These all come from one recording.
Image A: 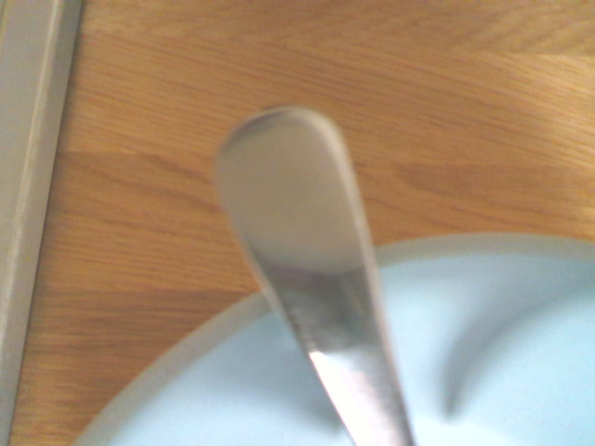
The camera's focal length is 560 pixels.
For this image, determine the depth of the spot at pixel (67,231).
roughly 22.0 cm
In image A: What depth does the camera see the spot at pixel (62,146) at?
roughly 22.8 cm
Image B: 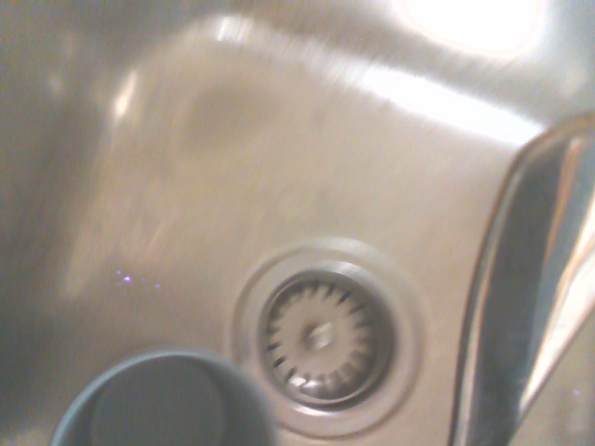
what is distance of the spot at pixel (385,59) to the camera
roughly 38.2 cm
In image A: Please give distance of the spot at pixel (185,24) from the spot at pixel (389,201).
roughly 11.6 cm
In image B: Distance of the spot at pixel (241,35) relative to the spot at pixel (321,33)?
roughly 5.3 cm
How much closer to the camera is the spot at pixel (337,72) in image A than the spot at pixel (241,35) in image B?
13.4 cm
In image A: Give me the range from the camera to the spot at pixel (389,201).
roughly 22.3 cm
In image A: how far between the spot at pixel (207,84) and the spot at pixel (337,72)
roughly 5.5 cm
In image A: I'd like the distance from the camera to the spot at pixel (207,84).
roughly 23.7 cm
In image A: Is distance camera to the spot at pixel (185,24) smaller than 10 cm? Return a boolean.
false
